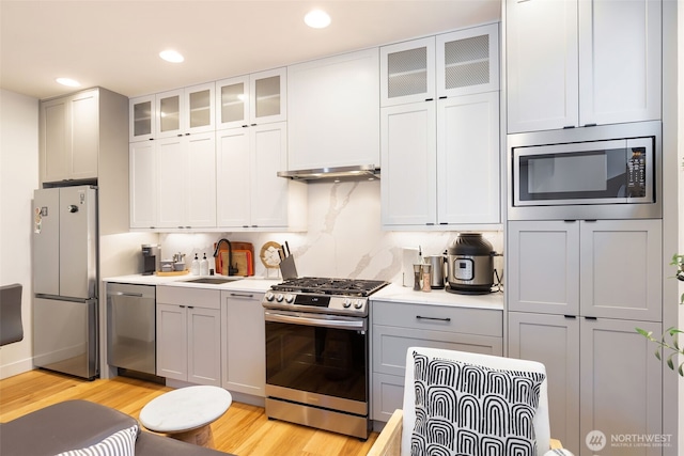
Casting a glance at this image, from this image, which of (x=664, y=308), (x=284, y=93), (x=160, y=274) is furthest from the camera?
(x=160, y=274)

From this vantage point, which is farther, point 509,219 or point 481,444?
point 509,219

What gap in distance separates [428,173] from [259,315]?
5.32ft

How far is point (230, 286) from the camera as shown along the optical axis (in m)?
2.74

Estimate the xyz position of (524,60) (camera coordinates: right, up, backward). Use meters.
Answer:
(1.01, 0.93, -1.91)

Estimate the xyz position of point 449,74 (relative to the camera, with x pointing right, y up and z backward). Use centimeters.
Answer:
(74, 105, -236)

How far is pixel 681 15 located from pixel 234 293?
3.03 m

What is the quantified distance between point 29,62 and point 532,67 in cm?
365

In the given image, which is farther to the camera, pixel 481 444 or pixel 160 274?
pixel 160 274

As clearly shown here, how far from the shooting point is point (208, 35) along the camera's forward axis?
2377 mm

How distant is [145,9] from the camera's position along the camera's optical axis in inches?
81.7

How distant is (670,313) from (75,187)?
14.3 ft

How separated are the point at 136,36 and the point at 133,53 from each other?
0.92 ft

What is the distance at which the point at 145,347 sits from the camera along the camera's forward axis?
3.03m

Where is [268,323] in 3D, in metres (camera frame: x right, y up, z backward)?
(-0.53, -0.69, -2.49)

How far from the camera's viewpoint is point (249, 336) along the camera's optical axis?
2629 millimetres

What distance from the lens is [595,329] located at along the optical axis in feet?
5.79

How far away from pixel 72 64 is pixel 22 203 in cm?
156

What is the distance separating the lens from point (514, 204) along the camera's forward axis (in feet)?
6.35

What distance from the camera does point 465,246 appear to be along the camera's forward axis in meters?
2.28

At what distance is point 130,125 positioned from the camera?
3477 mm

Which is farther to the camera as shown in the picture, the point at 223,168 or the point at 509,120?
the point at 223,168

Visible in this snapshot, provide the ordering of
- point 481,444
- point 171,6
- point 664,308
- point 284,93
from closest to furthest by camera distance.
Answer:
point 481,444
point 664,308
point 171,6
point 284,93
